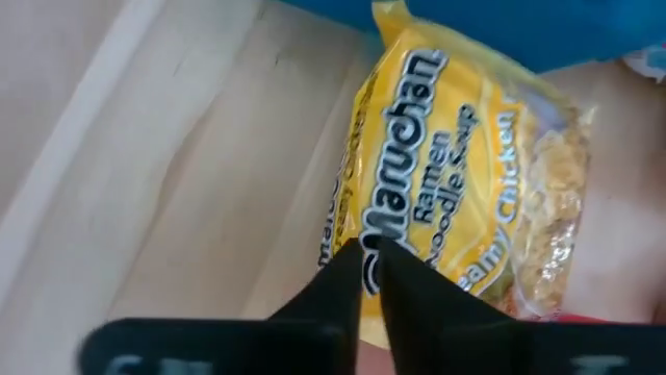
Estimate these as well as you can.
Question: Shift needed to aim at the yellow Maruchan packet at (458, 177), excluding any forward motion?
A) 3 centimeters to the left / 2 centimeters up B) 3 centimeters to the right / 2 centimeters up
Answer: B) 3 centimeters to the right / 2 centimeters up

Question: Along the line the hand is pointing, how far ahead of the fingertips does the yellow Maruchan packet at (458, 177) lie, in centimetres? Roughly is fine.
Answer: 2 centimeters

